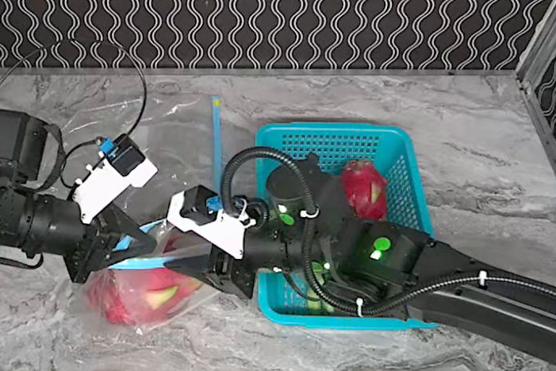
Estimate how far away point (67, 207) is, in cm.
60.4
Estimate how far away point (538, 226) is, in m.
1.006
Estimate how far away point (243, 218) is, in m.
0.598
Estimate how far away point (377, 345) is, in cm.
88.1
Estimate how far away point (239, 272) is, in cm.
64.2
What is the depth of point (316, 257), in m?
0.564
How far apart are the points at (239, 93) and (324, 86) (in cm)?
17.7
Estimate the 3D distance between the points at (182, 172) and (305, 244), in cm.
52.3
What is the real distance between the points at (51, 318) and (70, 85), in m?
0.482
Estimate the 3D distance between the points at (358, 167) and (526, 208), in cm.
31.8
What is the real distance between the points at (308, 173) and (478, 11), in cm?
77.2
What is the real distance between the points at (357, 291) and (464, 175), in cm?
62.0
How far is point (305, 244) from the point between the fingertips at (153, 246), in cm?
19.7
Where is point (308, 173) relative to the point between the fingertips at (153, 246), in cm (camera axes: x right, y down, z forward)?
16.1, -9.0, -10.8
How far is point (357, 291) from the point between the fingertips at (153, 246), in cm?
24.1
